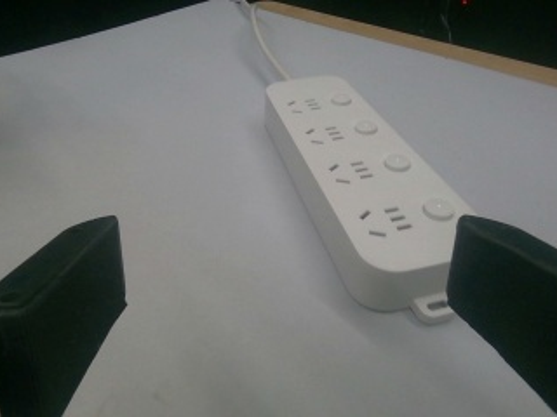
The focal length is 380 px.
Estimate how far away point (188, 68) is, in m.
0.419
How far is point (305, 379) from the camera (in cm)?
16.2
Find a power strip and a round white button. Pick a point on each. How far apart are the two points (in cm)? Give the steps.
Power strip: at (385, 207), depth ≈ 19.2 cm
Round white button: at (366, 127), depth ≈ 24.7 cm
Gap across the image ≈ 5.3 cm
Depth gap = 24.7 - 19.2 = 5.5 cm
Total distance = √(gap across the image² + depth gap²) = √(5.3² + 5.5²) = 7.6 cm
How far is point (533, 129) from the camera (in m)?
0.297
